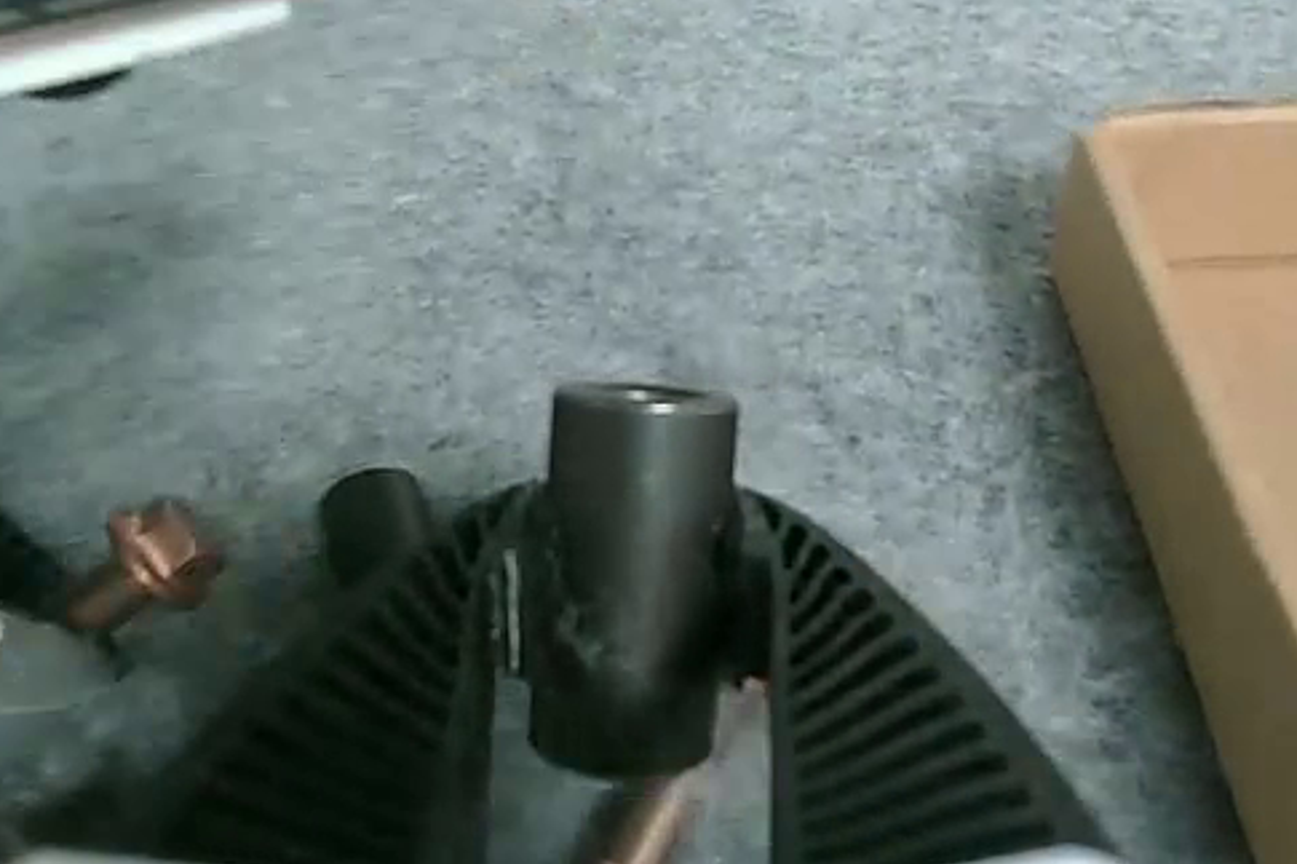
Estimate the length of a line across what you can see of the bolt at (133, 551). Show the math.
Actual size ≈ 1.5 cm
Edge pixels: (122, 513), (149, 605)
Size in the image = √((149 − 122)² + (605 − 513)²) = 96 px
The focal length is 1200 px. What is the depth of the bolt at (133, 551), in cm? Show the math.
Depth = focal length × actual size ÷ size in the image = 1200 × 1.5 ÷ 96 = 18.8 cm
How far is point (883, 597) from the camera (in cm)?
10.8
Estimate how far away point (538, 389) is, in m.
0.239
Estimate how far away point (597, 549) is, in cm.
11.5
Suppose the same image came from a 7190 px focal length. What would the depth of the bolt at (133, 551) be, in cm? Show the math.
Depth = focal length × actual size ÷ size in the image = 7190 × 1.5 ÷ 96 = 112.3 cm
